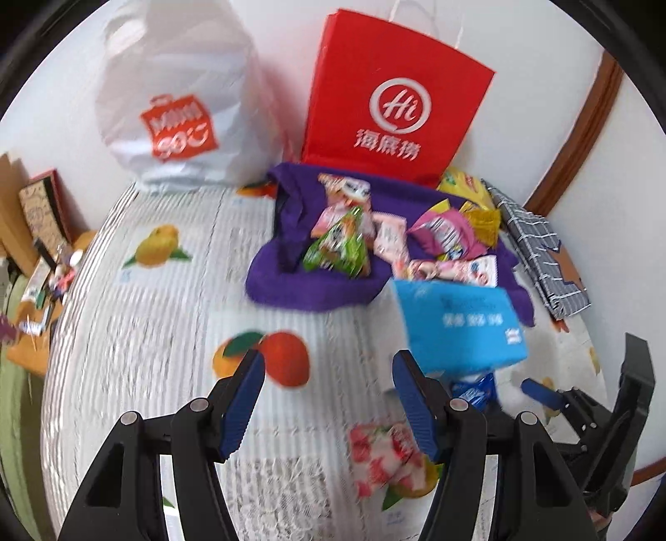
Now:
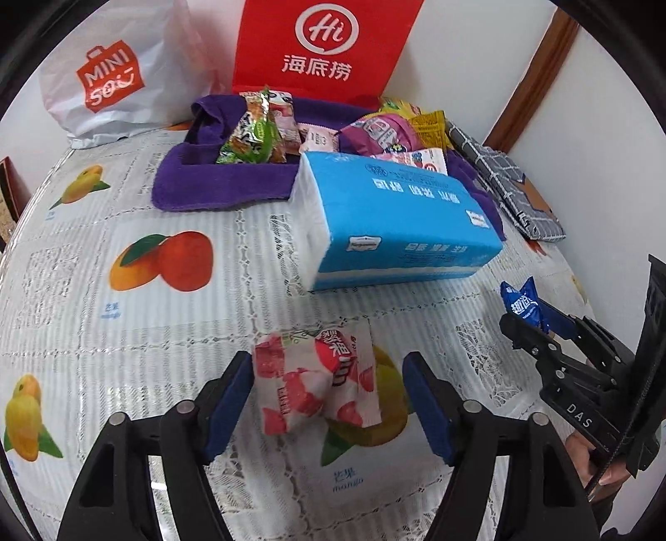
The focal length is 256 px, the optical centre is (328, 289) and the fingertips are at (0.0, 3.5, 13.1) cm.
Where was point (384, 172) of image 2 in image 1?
[451, 305]
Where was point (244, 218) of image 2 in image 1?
[332, 321]
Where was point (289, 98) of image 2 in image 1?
[368, 191]
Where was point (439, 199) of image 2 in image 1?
[488, 325]
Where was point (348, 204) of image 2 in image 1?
[425, 338]
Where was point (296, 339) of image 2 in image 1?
[379, 438]
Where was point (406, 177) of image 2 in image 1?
[466, 306]
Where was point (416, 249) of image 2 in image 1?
[466, 371]
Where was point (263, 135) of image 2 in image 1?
[356, 253]
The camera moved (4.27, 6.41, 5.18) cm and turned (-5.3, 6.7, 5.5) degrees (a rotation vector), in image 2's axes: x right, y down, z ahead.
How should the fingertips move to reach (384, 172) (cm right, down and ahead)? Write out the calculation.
Match in image 1: (451, 305)
Lens distortion: too large to triangulate
Depth by eye: about 16.0 cm
Right of the camera: about 3.8 cm
Down from the camera: about -8.0 cm
Offset = (right, down, depth) - fingertips = (3.8, -8.0, 16.0) - (0.0, 3.5, 13.1) = (3.8, -11.5, 2.9) cm
Between the fingers? no
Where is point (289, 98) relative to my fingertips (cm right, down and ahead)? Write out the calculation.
Match in image 1: (368, 191)
Lens distortion: too large to triangulate
Depth by eye: about 21.5 cm
Right of the camera: about -4.1 cm
Down from the camera: about -20.3 cm
Offset = (right, down, depth) - fingertips = (-4.1, -20.3, 21.5) - (0.0, 3.5, 13.1) = (-4.1, -23.8, 8.4) cm
Between the fingers? no
